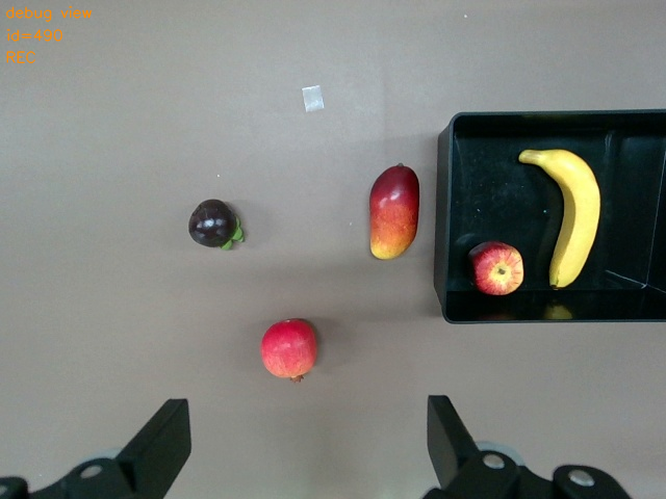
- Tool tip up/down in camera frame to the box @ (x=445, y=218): Up
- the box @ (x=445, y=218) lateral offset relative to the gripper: Right 13.5 cm
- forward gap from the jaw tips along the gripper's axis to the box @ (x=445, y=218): 30.4 cm
